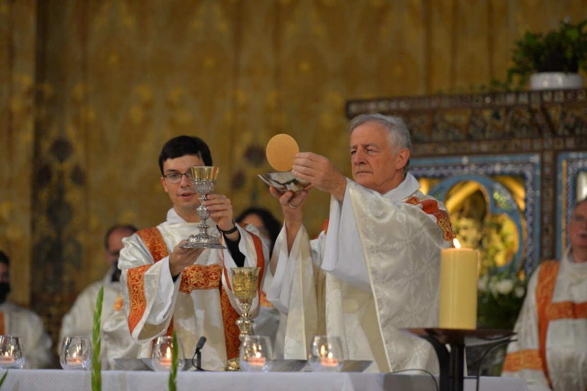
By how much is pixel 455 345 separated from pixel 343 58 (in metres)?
11.5

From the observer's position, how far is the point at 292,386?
5730mm

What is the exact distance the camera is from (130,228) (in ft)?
47.8

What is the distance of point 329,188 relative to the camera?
23.7 ft

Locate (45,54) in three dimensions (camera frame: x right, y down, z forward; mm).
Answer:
(-2148, -1217, 17781)

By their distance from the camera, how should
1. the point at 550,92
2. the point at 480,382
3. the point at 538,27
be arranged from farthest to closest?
the point at 538,27, the point at 550,92, the point at 480,382

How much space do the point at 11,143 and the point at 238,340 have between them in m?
8.49

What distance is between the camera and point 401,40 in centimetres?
1664

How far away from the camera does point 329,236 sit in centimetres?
743

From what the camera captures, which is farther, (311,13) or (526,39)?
(311,13)

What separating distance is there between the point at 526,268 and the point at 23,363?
6.55 meters

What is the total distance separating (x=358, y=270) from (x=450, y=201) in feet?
19.0

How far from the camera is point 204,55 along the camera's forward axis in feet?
57.4

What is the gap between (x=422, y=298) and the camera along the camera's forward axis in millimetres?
7543

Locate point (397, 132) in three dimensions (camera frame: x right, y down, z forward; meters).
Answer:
(0.42, -0.25, 8.23)

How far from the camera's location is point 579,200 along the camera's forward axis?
12.4 metres

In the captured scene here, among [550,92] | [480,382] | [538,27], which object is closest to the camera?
[480,382]

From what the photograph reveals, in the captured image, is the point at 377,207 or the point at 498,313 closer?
the point at 377,207

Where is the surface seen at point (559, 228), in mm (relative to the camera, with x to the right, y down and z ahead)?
(1623, 198, 12523)

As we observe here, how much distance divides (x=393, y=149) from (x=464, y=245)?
4848 mm

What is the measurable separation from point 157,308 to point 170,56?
32.9ft

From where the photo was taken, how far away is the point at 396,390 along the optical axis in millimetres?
5914
